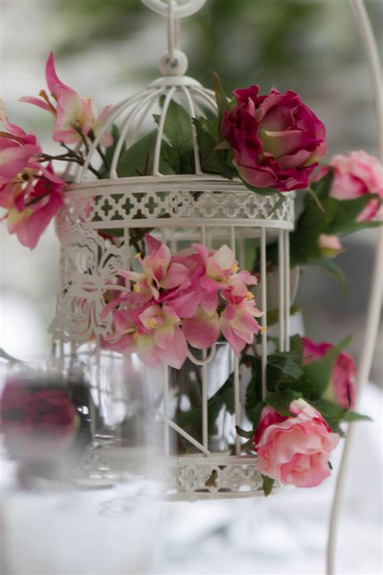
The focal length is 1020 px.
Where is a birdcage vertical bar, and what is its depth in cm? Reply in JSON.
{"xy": [204, 374], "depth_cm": 64.1}
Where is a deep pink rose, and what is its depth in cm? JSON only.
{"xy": [273, 138], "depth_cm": 60.1}
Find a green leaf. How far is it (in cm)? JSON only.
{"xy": [179, 135], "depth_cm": 65.3}
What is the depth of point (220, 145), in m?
0.62
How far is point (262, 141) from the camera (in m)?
0.60
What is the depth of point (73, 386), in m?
0.65
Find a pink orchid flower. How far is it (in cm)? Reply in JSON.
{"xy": [69, 110], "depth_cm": 66.1}
